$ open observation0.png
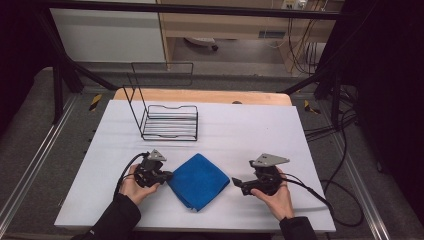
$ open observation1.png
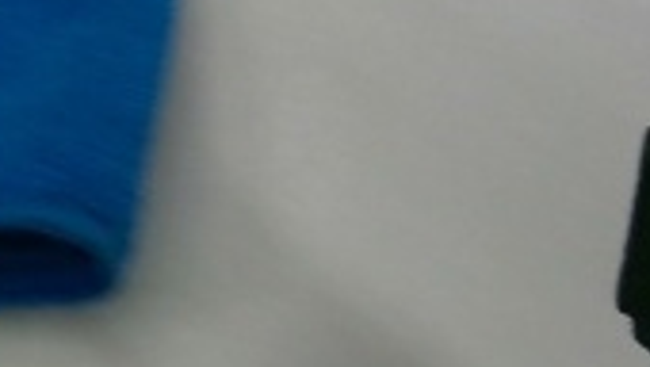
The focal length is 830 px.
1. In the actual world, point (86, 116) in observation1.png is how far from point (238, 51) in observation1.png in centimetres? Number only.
4.3
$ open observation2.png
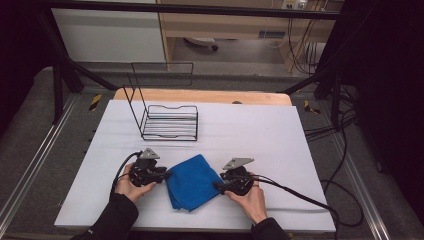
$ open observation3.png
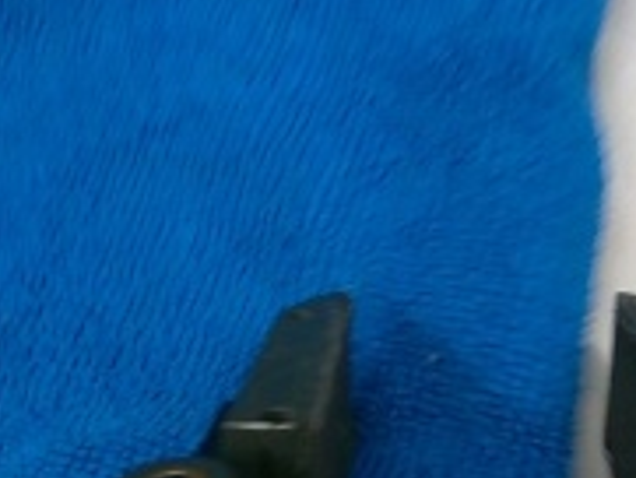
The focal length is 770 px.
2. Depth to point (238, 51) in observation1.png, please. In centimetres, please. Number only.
19.2
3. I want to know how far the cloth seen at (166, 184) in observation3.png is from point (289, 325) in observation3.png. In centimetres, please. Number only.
4.6
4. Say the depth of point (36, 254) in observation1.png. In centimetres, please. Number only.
15.9
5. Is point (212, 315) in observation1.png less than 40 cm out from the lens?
yes
